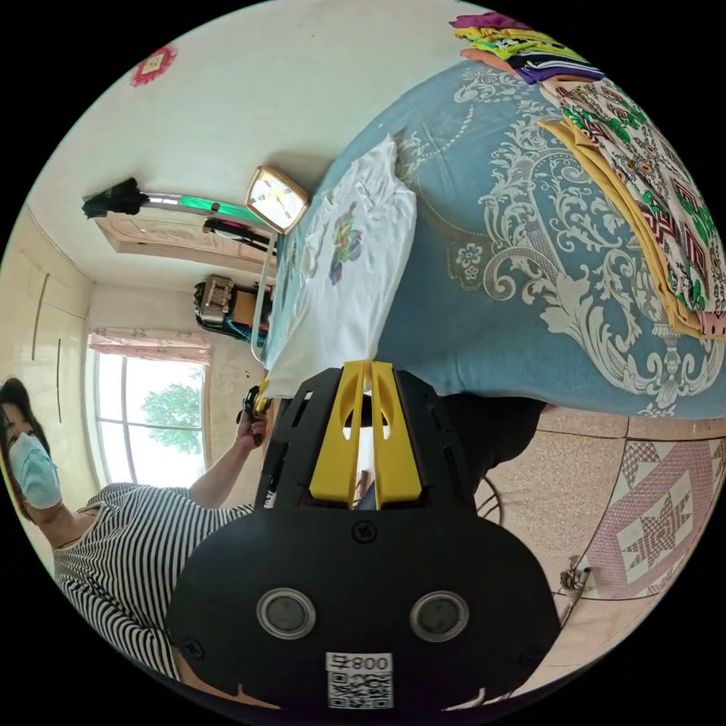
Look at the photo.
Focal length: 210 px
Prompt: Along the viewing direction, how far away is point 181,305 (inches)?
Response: 115.6 inches

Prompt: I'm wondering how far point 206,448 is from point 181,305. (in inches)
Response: 110.3 inches

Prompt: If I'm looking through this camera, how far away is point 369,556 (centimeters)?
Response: 4.0 centimeters

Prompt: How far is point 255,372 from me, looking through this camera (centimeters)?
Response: 392.9 centimeters

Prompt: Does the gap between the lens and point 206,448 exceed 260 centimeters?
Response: yes

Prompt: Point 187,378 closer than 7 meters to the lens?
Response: yes

